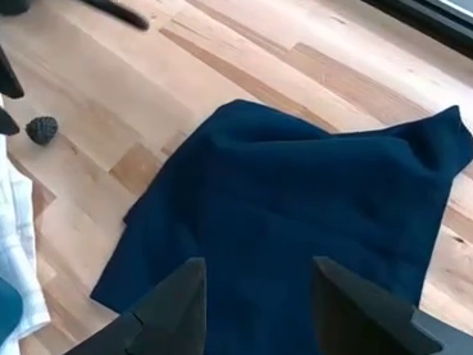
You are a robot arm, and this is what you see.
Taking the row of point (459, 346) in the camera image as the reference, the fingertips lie above it.
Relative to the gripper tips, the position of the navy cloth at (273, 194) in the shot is higher.
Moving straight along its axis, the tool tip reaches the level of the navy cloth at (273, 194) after 20.2 cm.
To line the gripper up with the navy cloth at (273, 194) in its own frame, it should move 2.6 cm to the right and 4.8 cm down.
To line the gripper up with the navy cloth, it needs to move 2.6 cm to the right.
